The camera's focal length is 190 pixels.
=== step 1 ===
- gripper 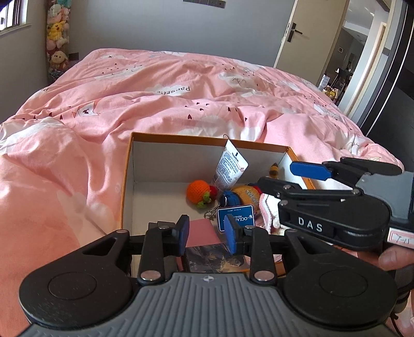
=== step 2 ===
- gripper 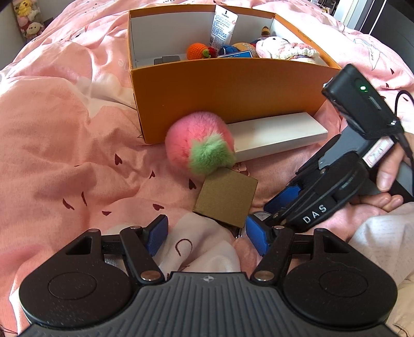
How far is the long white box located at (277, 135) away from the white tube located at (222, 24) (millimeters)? 231
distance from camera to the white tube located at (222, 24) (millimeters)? 275
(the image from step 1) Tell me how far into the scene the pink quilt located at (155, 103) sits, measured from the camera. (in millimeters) 481
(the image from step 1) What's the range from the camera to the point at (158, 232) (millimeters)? 97
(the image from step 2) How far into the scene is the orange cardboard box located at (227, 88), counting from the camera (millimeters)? 195
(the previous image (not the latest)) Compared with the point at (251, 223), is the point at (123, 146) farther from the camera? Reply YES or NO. YES
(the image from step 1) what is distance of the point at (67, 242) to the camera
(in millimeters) 203
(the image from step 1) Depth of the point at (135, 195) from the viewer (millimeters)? 331
